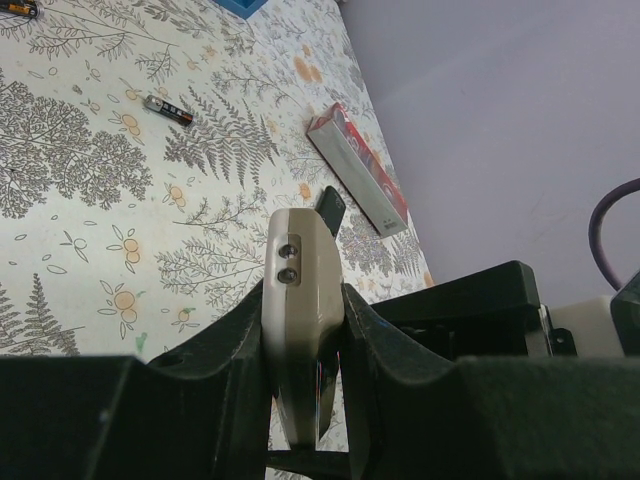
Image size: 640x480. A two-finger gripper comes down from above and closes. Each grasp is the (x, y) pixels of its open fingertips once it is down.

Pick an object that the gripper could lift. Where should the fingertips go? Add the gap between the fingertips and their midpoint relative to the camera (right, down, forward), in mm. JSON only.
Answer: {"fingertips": [[166, 96], [168, 129]], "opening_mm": 31, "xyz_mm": [-115, -104, 310]}

